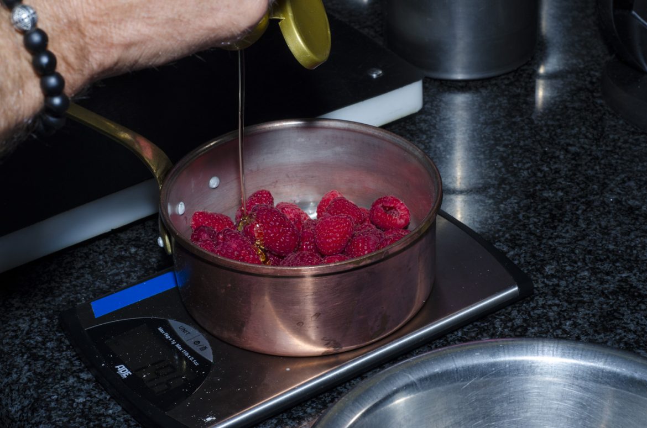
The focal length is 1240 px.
<question>Please, the length of the raspberry at [271, 230]?</question>
<answer>1.2 inches</answer>
<question>Please, the length of the pile of raspberry at [301, 230]?</question>
<answer>4.4 inches</answer>
<question>Please, the length of the copper pan rim at [312, 268]?</question>
<answer>5.1 inches</answer>
<question>Please, the length of the honey drizzle at [240, 127]?</question>
<answer>3.3 inches</answer>
<question>How far from the camera would you say the honey drizzle at [240, 127] is?</question>
<answer>25.1 inches</answer>
